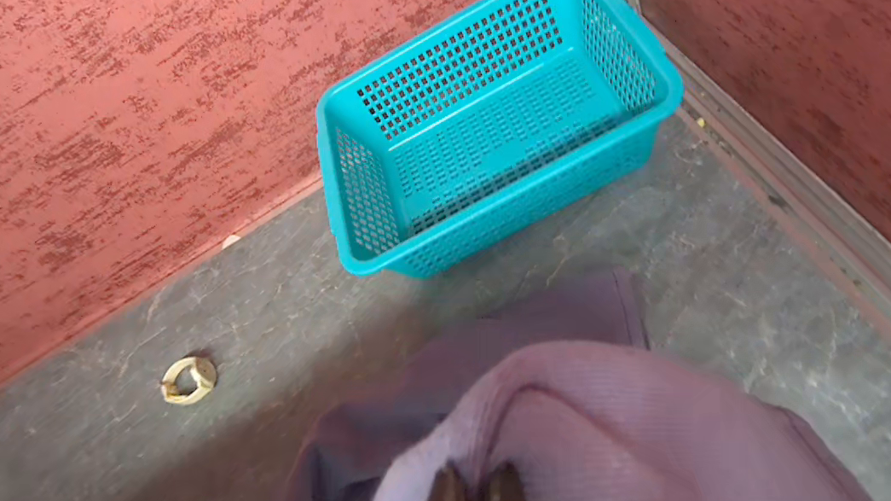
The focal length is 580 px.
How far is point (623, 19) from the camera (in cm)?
57.1
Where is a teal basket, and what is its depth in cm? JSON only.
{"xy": [512, 112], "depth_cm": 70.4}
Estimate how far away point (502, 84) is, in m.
0.726
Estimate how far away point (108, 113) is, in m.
0.627
